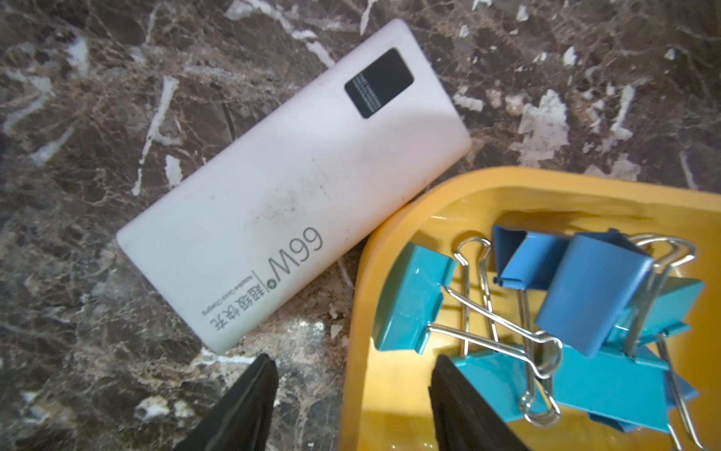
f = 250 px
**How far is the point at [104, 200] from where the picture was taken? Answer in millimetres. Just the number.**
121

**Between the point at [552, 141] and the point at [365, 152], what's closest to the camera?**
point at [365, 152]

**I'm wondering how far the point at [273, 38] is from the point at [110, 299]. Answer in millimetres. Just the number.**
145

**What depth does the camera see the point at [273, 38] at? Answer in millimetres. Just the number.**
125

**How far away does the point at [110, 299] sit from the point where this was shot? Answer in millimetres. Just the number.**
125

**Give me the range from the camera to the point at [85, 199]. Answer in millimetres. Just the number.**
119

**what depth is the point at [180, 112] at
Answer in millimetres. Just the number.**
122

